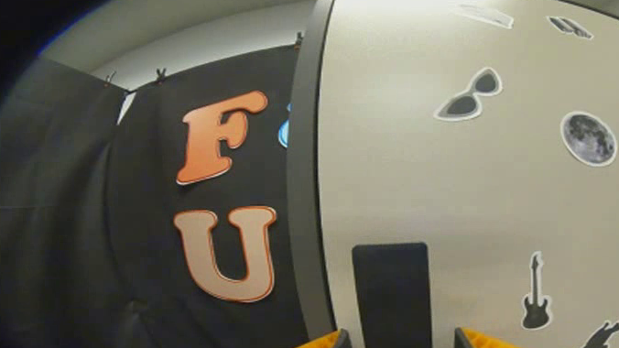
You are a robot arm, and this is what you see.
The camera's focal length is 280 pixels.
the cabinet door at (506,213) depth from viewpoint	4.8 inches
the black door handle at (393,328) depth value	5.0 inches
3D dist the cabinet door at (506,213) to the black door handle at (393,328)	3.9 inches
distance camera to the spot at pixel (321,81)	6.8 inches
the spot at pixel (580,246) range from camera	3.9 inches
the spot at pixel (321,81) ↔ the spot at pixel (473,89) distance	3.7 inches
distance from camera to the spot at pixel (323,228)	6.0 inches
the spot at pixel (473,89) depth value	5.6 inches
